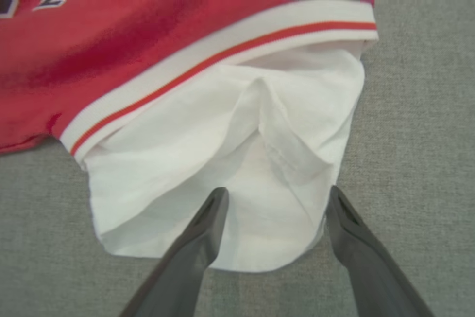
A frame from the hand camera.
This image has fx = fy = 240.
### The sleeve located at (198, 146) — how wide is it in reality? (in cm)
12.1 centimetres

